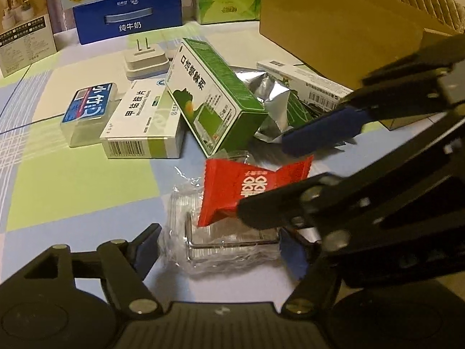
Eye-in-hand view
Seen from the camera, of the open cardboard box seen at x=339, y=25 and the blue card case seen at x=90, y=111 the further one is the open cardboard box.
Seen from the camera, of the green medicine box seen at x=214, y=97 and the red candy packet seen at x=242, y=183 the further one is the green medicine box.
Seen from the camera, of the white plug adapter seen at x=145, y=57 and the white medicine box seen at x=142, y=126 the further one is the white plug adapter.
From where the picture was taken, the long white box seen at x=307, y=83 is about 27.0 cm away.
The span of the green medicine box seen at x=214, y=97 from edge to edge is 5.9 cm.
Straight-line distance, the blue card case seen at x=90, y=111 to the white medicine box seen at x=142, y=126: 6.5 cm.
